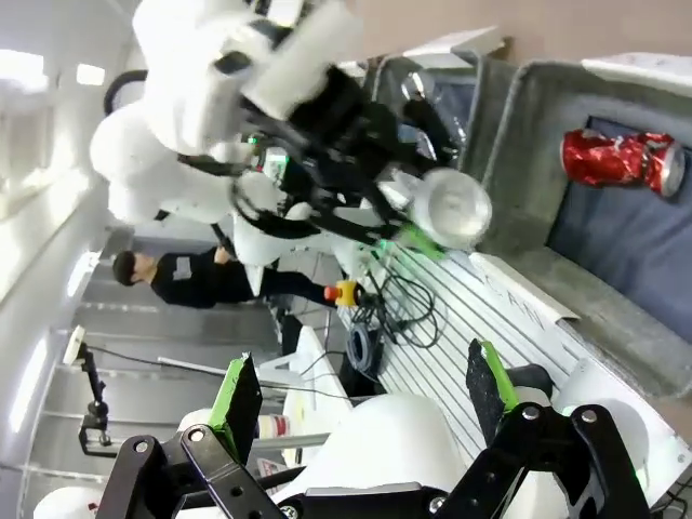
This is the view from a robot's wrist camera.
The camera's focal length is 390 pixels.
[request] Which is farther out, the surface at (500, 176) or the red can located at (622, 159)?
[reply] surface at (500, 176)
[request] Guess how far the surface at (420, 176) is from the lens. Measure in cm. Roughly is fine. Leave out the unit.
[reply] 27
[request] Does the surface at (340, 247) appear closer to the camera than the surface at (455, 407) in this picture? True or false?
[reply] False
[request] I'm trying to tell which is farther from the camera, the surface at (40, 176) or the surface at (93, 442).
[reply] surface at (40, 176)
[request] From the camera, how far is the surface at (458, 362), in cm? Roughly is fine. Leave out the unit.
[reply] 64
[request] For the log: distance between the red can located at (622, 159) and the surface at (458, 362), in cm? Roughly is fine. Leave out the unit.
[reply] 44
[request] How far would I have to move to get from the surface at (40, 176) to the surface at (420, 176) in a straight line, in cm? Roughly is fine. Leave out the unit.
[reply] 356
